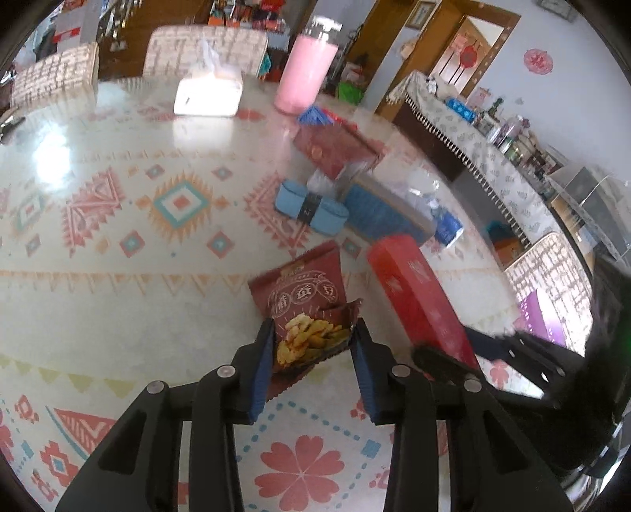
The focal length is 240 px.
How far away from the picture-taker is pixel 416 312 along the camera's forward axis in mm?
147

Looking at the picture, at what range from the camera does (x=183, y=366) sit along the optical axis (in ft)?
0.381

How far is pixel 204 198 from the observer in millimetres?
192

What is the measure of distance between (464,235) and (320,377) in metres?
0.332

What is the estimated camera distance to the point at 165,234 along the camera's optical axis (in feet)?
0.518

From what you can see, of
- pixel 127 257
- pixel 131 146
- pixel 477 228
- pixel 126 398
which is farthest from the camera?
pixel 477 228

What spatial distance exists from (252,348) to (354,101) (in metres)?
3.196

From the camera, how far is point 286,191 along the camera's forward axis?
0.195m

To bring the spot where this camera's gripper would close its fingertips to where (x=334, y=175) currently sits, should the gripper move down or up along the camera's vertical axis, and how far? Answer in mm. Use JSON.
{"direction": "up", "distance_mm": 99}

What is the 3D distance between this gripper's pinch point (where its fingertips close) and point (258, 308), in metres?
0.044

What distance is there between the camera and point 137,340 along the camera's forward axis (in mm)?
112

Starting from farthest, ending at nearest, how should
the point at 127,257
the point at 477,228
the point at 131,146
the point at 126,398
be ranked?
the point at 477,228, the point at 131,146, the point at 127,257, the point at 126,398

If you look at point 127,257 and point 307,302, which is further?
point 127,257

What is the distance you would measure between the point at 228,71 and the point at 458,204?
0.466 metres

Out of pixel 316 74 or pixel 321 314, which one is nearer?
pixel 321 314

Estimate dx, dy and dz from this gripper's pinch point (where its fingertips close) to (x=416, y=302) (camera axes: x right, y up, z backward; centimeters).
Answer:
(6.7, 0.8, -1.6)

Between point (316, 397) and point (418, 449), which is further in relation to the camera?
point (316, 397)

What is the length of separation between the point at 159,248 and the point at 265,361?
0.401ft

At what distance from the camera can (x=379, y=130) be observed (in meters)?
0.477

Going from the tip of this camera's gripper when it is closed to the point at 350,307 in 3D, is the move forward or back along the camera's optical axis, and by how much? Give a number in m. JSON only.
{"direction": "back", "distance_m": 0.019}

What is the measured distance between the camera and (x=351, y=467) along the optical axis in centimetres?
11.1

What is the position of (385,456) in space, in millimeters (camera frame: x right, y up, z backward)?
(49, -133, -121)

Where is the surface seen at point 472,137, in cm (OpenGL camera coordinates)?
(81.9, 64.9, -93.5)

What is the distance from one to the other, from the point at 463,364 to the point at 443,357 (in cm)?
1.4

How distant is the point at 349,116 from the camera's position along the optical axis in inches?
18.22

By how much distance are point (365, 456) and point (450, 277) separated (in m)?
0.219

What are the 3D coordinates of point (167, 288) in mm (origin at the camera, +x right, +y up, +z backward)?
(-97, -18, -138)
